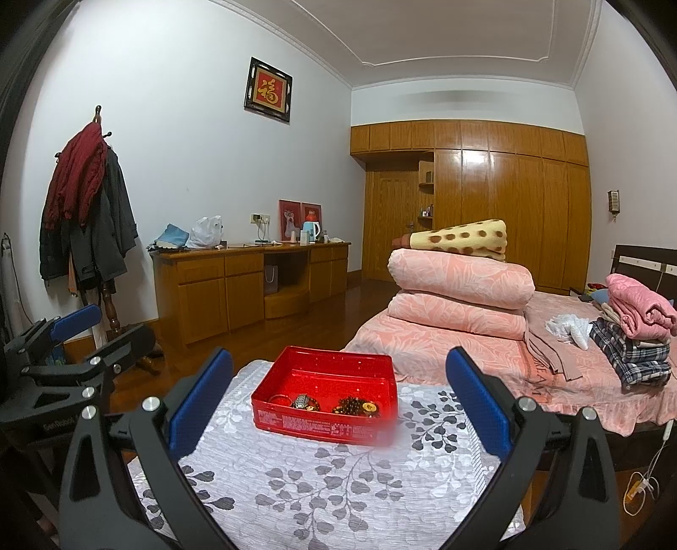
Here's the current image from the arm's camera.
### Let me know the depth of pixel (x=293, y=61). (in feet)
About 7.6 ft

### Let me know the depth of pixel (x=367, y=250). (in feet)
About 14.2 ft

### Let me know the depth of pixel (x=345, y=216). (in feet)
About 12.6 ft

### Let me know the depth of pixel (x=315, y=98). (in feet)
About 9.2 ft

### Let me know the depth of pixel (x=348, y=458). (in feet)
About 1.1 ft

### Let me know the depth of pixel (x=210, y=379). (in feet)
About 0.3 ft

